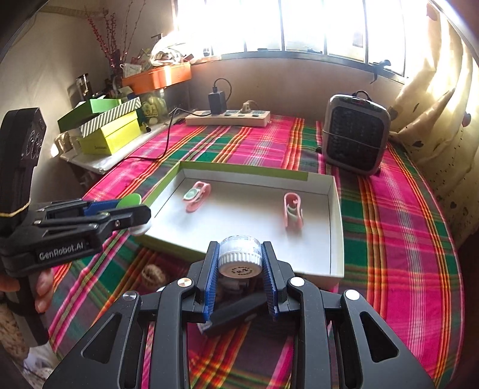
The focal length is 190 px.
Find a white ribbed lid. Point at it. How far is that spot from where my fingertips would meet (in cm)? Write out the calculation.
Where the fingertips would meet: pixel (239, 251), depth ≈ 12.9 cm
White ribbed lid: pixel (240, 251), depth ≈ 10.2 cm
Ahead = object depth - fingertip depth = 10.2 - 12.9 = -2.7 cm
Right of the fingertips ≈ 0.0 cm
Down from the fingertips ≈ -0.8 cm
Distance = sqrt(ahead^2 + right^2 + down^2) = sqrt((-2.7)^2 + 0.0^2 + (-0.8)^2) = 2.8 cm
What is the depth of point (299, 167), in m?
0.307
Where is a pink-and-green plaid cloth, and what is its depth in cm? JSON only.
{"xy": [385, 246], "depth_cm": 17.6}
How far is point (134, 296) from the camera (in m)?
0.064
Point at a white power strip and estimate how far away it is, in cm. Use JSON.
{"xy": [232, 118], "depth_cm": 47.0}
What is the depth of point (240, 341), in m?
0.129
